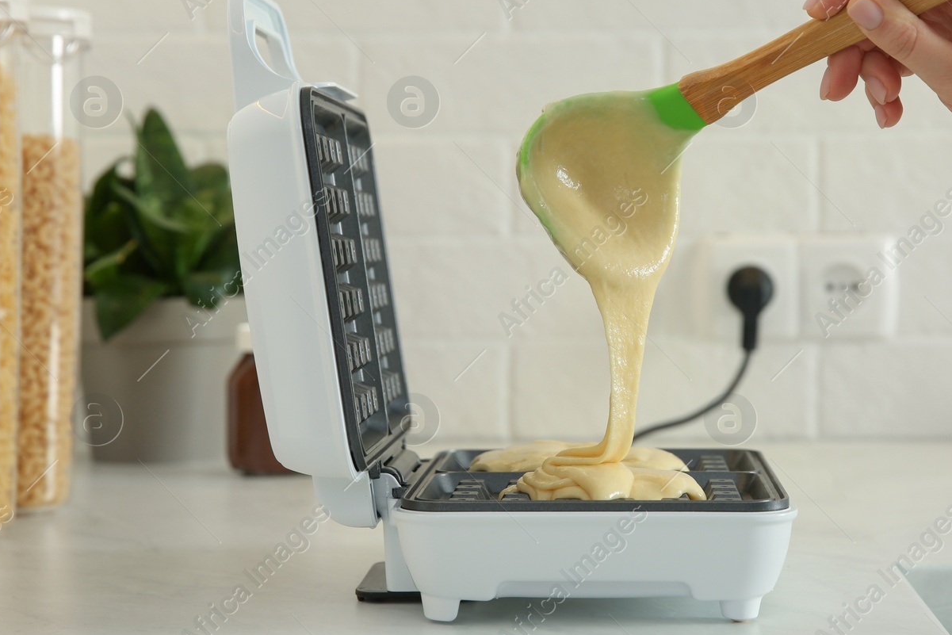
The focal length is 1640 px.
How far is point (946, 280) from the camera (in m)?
1.167
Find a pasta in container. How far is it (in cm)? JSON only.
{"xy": [51, 250], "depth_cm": 98.0}
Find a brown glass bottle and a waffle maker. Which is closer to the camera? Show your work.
Brown glass bottle: at (249, 423), depth ≈ 106.5 cm
Waffle maker: at (371, 396), depth ≈ 81.0 cm
Depths: 81.0 < 106.5
Closer: waffle maker
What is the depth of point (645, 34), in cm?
116.7
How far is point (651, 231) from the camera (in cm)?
84.4
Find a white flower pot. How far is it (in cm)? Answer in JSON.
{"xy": [159, 383], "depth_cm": 109.9}
